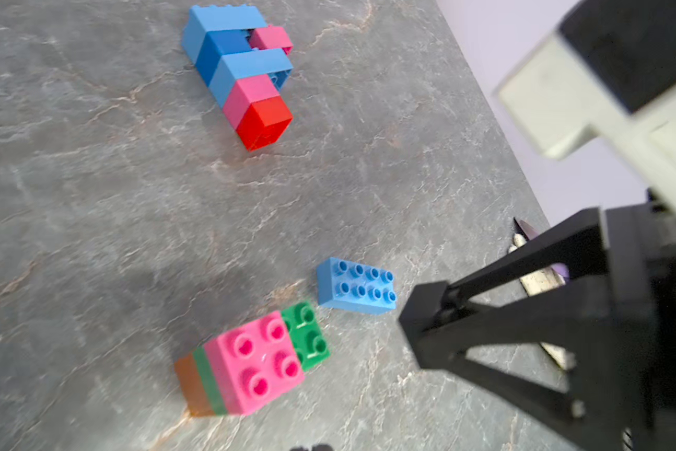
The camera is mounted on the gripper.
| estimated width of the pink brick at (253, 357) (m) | 0.035 |
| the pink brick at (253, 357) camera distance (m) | 0.148 |
